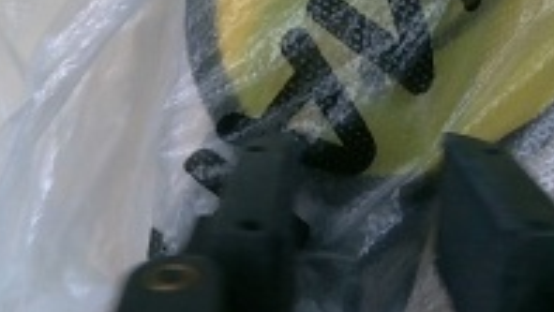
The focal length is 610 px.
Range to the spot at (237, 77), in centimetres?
12.5 centimetres
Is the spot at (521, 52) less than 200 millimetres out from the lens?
yes
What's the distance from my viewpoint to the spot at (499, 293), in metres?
0.076 metres
